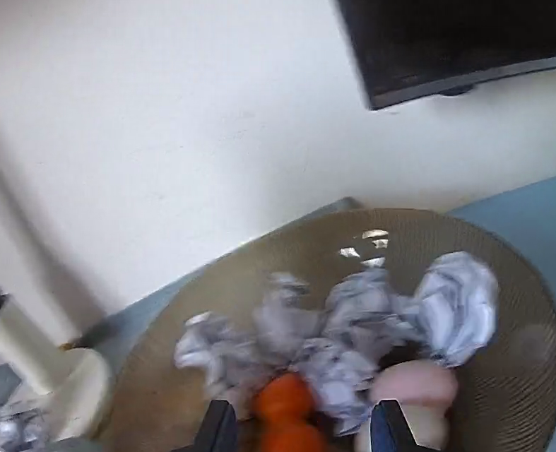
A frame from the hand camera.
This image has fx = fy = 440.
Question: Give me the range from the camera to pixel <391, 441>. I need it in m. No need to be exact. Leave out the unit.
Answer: 0.09

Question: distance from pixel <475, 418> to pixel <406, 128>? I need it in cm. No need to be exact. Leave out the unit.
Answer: 26

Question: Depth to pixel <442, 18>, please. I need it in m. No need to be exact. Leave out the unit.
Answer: 0.24

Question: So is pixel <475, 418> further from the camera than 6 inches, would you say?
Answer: Yes

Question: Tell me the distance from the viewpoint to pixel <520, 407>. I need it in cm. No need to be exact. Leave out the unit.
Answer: 17

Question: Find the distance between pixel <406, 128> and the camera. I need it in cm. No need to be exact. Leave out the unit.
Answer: 38

